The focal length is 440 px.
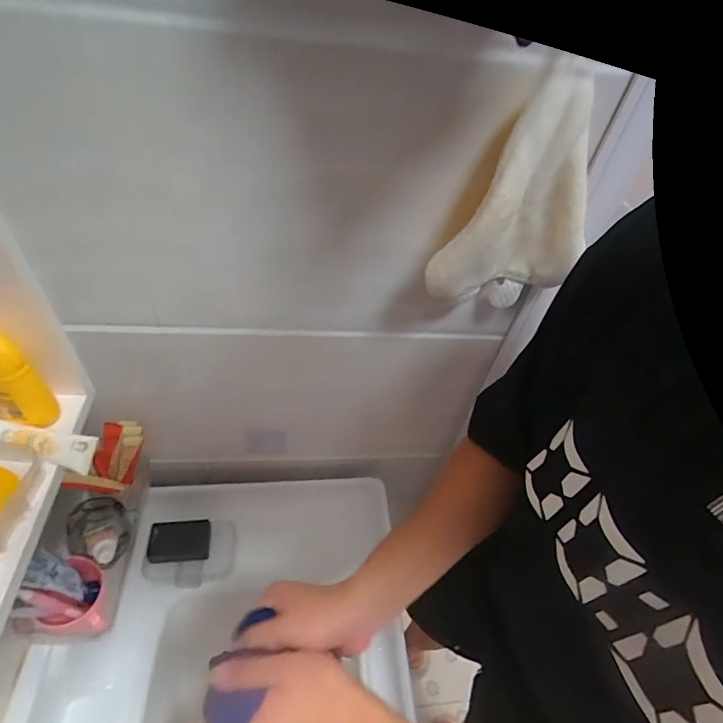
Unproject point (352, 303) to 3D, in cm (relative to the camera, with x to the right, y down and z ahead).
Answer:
(-1.0, -6.8, 51.0)

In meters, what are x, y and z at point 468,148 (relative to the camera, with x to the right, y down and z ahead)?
(0.096, -0.192, 0.394)

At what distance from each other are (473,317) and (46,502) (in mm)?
472

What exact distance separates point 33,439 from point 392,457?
0.529 metres

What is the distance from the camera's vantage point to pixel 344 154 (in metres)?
0.380

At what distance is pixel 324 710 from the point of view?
333mm

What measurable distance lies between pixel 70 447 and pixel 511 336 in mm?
495

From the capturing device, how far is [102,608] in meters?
0.529

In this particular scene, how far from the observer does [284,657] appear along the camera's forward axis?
35.3cm

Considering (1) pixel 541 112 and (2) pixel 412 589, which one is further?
(2) pixel 412 589

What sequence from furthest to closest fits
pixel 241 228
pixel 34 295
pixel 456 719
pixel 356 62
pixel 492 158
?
1. pixel 456 719
2. pixel 241 228
3. pixel 492 158
4. pixel 34 295
5. pixel 356 62

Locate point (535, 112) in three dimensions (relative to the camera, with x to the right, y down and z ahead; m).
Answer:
(0.132, -0.188, 0.333)

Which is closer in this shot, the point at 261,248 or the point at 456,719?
the point at 261,248

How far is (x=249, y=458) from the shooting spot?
0.740 metres

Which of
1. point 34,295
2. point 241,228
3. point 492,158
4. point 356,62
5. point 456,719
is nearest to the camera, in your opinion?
point 356,62

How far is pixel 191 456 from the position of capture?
720 mm

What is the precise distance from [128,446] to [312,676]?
15.90 inches

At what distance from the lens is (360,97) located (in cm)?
33.6

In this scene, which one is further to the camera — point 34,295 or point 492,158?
point 492,158

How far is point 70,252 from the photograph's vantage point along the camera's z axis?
0.440 metres

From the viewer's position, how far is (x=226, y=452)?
0.723 meters

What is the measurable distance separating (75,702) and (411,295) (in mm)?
671

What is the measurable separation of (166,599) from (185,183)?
2.020 ft
